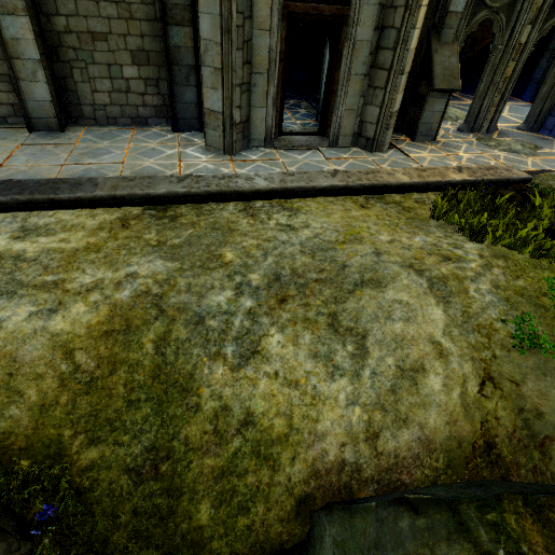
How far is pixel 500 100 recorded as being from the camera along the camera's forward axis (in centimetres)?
962

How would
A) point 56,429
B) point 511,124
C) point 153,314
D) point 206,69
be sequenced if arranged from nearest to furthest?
point 56,429
point 153,314
point 206,69
point 511,124

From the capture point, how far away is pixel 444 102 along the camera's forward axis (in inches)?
338

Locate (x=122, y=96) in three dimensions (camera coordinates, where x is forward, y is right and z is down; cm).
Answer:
(832, -385, -451)

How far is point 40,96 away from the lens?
7.45 meters

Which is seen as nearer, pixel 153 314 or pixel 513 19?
pixel 153 314

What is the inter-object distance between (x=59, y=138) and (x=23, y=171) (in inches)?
68.1

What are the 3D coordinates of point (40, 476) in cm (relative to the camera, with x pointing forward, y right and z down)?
(343, -229, 191)

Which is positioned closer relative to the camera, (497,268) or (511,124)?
(497,268)

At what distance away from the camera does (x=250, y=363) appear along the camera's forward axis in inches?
160

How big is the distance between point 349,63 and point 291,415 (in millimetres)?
7167

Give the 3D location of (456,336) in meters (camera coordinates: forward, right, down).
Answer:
(3.89, 2.00, 0.65)

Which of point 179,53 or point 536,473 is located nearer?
point 536,473

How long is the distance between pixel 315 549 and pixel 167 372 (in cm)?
229

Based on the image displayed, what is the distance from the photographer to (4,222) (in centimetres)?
536

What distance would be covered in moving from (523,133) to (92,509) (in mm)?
13523

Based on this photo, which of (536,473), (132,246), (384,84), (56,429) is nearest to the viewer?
(536,473)

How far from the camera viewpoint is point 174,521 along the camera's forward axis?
371cm

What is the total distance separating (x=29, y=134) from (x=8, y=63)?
1.42 meters

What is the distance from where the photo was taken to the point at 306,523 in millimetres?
3668

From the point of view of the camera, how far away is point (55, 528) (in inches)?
135

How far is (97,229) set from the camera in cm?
540

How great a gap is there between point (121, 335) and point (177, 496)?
71.5 inches
